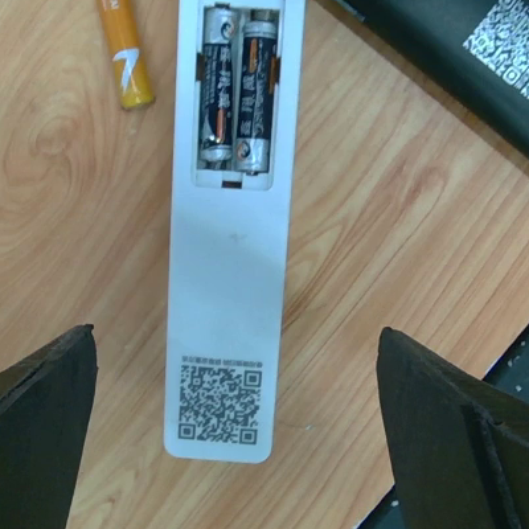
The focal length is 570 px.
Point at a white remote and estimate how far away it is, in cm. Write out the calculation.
Position in the image: (226, 292)
Opposite edges: (171, 211), (290, 216)
Size in pixels = √((290 - 171)² + (216 - 211)²) = 119 px
Actual size ≈ 3.5 cm
Distance = focal length · actual size / size in pixels = 570 · 3.5 / 119 = 16.8 cm
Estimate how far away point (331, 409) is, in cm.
20.1
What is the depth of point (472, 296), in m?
0.191
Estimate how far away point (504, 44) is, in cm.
16.2
